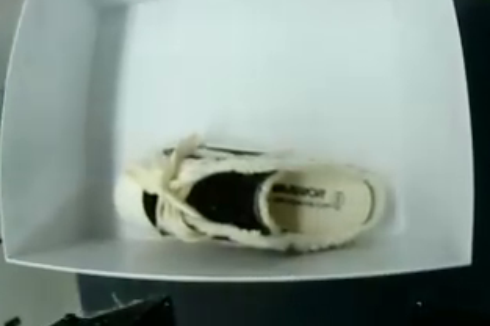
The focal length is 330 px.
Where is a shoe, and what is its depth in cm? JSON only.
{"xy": [204, 193], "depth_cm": 28.1}
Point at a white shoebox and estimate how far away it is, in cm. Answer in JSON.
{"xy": [290, 28], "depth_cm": 34.1}
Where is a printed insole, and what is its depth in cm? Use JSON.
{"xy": [310, 201], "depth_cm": 31.9}
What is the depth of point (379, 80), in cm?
34.3
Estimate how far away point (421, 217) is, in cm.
29.7
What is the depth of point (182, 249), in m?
0.291
